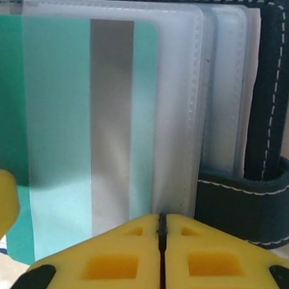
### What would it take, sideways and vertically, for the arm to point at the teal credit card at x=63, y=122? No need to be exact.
Left: 1 in, then up: 1 in.

